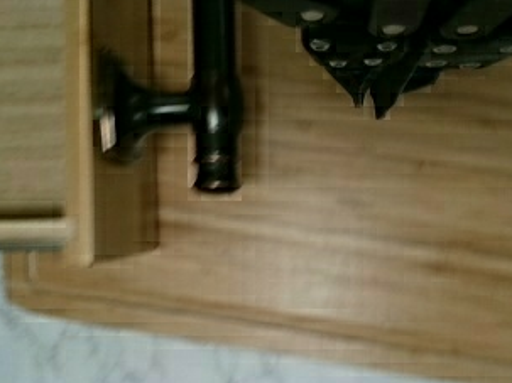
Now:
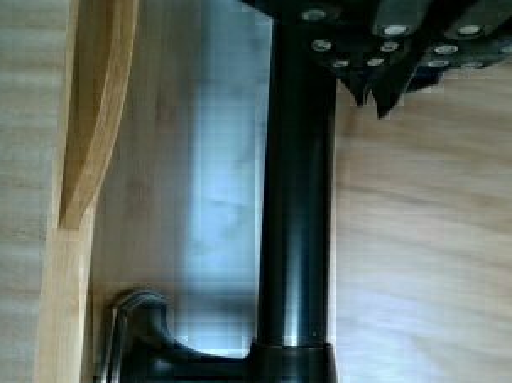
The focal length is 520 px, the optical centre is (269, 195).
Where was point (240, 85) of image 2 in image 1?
out of view
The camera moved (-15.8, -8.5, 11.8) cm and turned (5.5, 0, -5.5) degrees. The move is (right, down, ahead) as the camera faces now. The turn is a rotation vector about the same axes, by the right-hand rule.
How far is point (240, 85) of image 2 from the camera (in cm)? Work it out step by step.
In image 1: out of view, so can't triangulate
Estimated depth ≈ 25.0 cm
